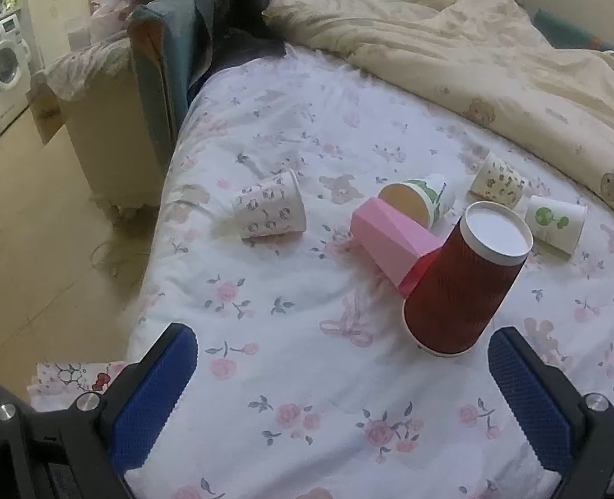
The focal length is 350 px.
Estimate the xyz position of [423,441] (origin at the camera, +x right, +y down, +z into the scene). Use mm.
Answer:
(88, 154, 232)

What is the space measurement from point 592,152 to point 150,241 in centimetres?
114.7

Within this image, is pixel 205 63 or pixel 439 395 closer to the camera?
pixel 439 395

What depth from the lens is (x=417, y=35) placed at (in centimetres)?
74.5

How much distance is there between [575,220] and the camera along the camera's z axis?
0.333 metres

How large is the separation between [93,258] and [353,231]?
0.959 meters

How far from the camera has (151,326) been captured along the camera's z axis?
28.8 centimetres

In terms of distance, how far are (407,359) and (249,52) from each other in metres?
0.834

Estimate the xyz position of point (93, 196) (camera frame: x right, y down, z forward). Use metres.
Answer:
(-0.703, -0.160, 0.963)

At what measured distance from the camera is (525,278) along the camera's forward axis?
1.151 ft

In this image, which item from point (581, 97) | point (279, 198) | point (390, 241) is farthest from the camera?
point (581, 97)

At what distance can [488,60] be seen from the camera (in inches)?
28.36

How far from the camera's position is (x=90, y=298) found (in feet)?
2.873

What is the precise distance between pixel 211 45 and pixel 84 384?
2.324ft

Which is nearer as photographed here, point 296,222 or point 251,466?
point 251,466

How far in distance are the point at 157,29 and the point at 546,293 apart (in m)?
0.664

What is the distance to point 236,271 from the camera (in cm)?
34.4

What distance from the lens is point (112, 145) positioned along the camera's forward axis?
800mm

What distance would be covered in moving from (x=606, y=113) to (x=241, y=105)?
0.807m

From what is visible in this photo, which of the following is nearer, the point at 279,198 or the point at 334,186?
the point at 279,198

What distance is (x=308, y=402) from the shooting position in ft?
0.835

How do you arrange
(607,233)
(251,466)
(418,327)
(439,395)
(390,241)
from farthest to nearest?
1. (607,233)
2. (390,241)
3. (418,327)
4. (439,395)
5. (251,466)

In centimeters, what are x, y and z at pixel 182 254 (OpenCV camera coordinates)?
(-12.9, 0.6, 34.2)
